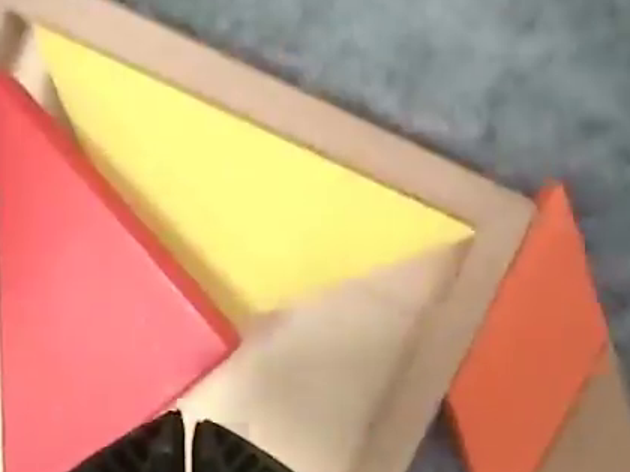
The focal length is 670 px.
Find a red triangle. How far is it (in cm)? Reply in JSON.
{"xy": [83, 327], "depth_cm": 13.5}
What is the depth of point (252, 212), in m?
0.137
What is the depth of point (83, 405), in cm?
13.8
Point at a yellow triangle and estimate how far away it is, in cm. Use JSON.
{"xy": [240, 194], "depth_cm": 13.7}
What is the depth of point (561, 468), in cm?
14.5
